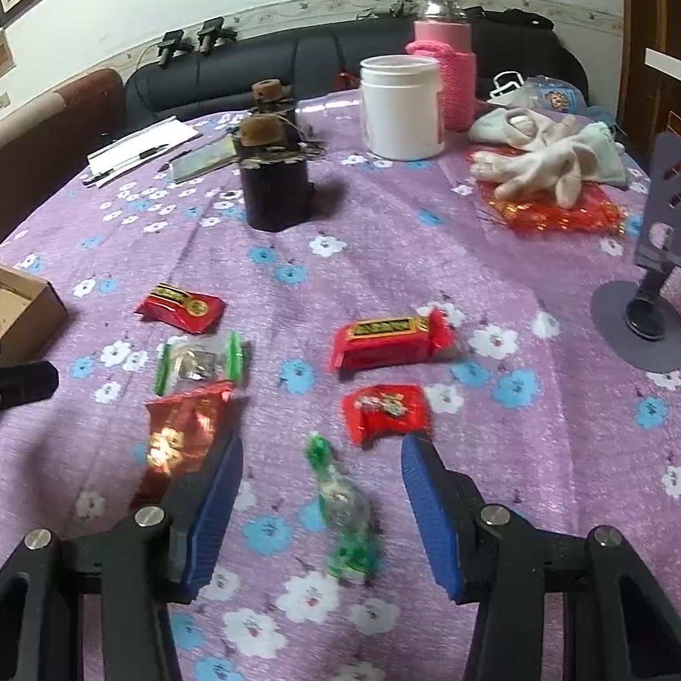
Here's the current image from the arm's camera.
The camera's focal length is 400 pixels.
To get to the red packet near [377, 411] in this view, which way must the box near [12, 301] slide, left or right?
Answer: Right
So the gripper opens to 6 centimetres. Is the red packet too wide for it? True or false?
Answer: False
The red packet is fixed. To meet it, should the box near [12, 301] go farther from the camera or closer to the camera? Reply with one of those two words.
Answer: Closer
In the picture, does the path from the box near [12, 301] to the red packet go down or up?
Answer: Down
